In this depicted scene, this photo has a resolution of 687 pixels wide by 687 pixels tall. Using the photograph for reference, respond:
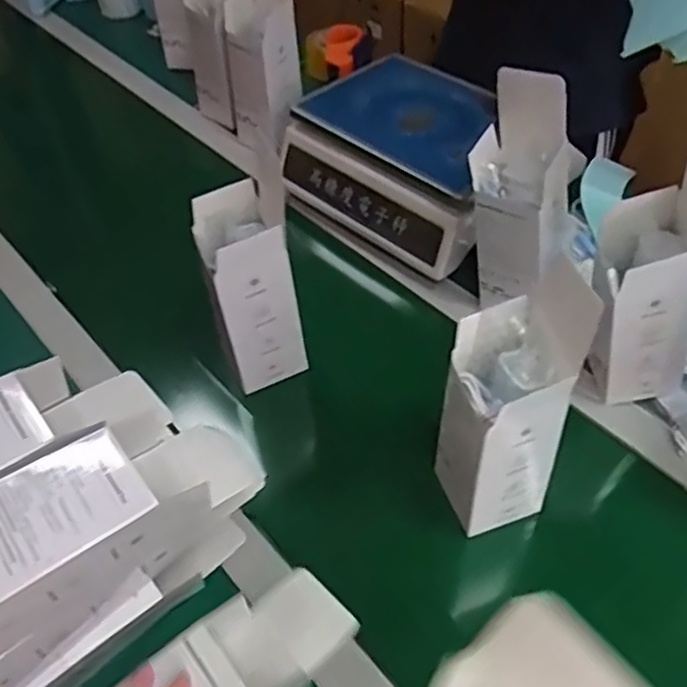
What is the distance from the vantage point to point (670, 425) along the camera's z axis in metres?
0.637

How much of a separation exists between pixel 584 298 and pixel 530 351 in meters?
0.064

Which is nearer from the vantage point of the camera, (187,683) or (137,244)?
(187,683)

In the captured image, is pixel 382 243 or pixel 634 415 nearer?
pixel 634 415

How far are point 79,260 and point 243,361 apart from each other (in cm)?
89.6

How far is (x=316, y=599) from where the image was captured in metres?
0.536

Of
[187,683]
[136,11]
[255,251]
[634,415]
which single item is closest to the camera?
[187,683]

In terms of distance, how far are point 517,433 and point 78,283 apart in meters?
1.188

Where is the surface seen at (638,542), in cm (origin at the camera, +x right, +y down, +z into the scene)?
(30.8, 20.8, 73.4)

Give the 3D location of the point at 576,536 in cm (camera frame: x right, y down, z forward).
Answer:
(26.7, 22.1, 80.5)

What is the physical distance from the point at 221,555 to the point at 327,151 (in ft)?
1.613

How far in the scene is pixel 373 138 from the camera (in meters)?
0.858

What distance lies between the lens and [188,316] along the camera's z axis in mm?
1657

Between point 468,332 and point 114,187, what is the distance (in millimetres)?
1130

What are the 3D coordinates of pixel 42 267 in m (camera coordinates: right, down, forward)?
(-0.591, -0.149, 1.380)

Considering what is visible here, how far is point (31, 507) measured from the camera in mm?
405

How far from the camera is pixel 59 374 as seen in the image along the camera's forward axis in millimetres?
515

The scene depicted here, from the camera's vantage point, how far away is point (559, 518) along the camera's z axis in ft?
2.700

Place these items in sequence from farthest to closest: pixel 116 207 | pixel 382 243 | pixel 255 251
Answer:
pixel 116 207 > pixel 382 243 > pixel 255 251

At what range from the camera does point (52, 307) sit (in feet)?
4.820

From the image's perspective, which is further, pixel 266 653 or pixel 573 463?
pixel 573 463

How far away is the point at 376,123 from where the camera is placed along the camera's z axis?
2.829 ft

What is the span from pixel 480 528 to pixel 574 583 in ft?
0.911
